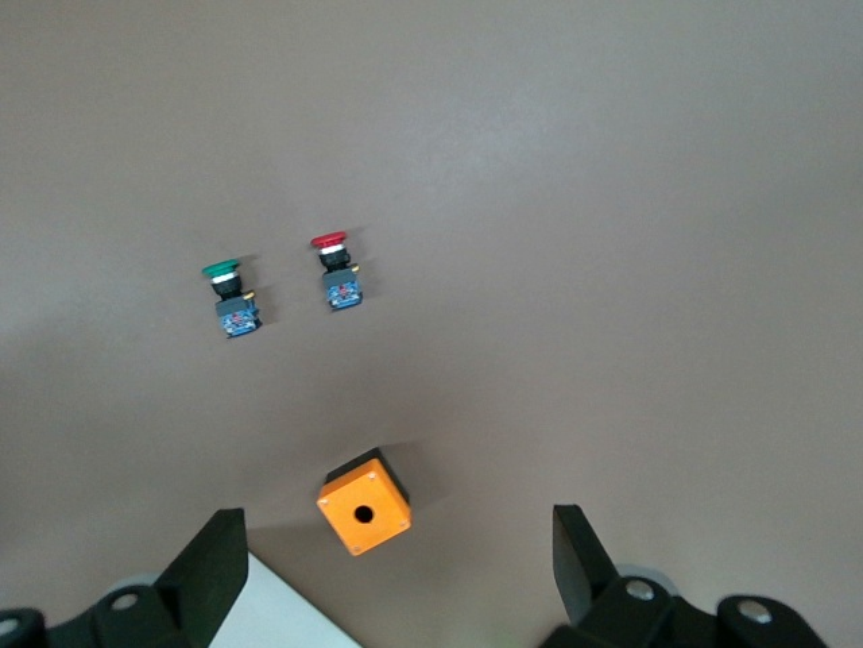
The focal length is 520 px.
> will need to grip the orange box at [364, 504], how wide is it
Answer in cm.
8.1
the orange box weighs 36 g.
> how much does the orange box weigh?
the orange box weighs 36 g.
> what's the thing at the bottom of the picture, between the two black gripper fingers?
it's an orange and black box with a round hole in it.
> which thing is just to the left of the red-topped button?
the green-topped button
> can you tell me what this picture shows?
a robot gripper's black fingers over a plain grey-beige surface with two push buttons, one red and one green, and an orange box with a hole in it.
